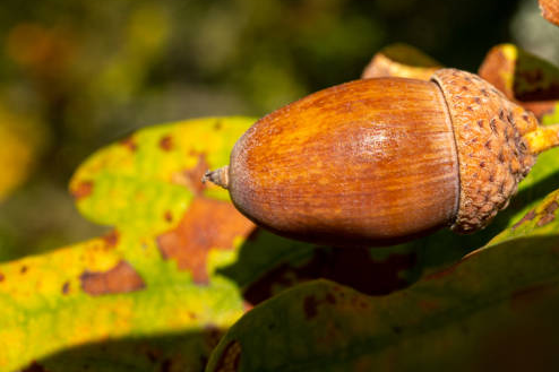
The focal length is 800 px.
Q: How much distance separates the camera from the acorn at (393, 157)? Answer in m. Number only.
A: 0.070
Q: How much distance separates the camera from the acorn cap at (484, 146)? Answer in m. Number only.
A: 0.074
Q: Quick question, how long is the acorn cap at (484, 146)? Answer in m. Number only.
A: 0.014
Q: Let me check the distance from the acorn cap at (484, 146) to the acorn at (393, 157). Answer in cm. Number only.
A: 1.0
